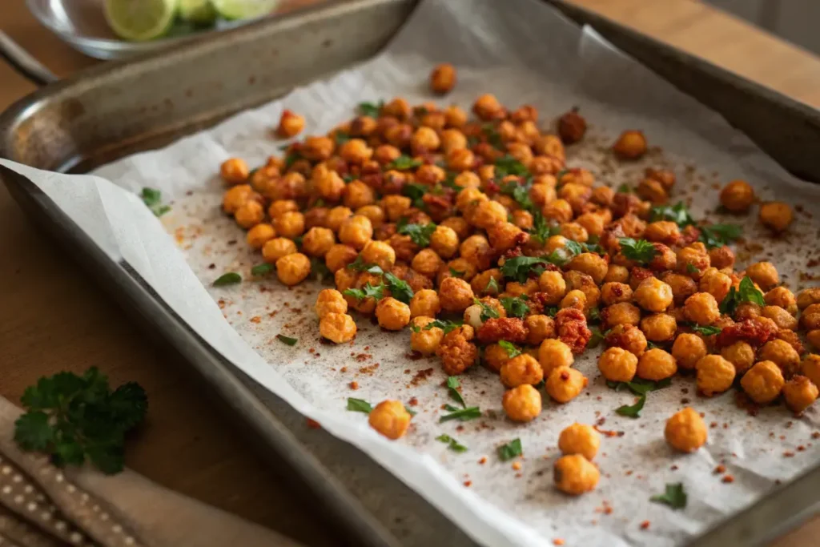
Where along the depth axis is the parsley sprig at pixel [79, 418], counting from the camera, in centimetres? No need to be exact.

42 cm

